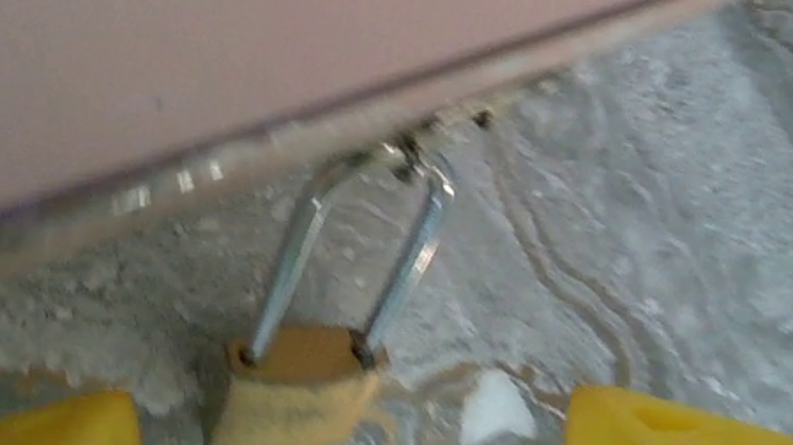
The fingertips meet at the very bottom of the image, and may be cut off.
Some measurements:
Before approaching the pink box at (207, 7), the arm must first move 12 millimetres to the left and 59 millimetres up.
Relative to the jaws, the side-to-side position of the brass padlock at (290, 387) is 10 millimetres to the left.
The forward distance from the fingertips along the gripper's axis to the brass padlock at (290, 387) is 21 millimetres.
